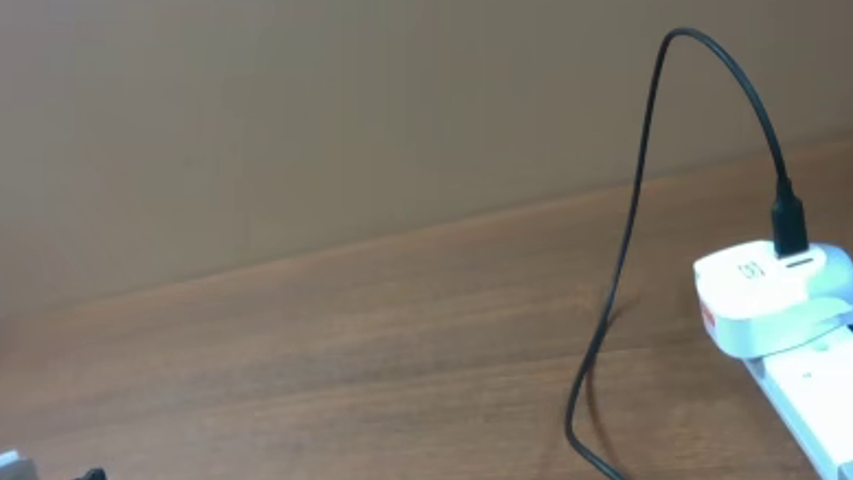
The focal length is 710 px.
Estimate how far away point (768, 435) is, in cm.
32.0
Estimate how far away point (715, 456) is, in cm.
32.0
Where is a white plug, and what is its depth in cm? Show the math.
Pixel: (775, 299)
Endpoints: (767, 242), (793, 346)
Size in the image = sqrt((793 - 767)^2 + (346 - 242)^2) = 107 px
Actual size: about 5.1 cm
Depth = focal length * actual size / size in the image = 710 * 5.1 / 107 = 33.8 cm
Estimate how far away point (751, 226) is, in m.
0.478
